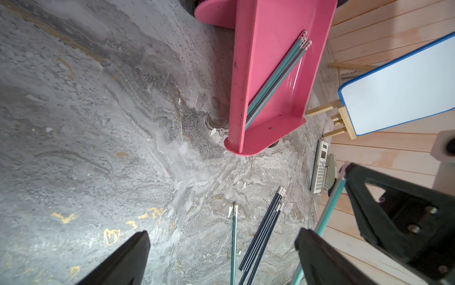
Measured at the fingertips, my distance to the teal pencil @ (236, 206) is 18.2 centimetres.
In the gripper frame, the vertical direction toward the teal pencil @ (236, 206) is down.
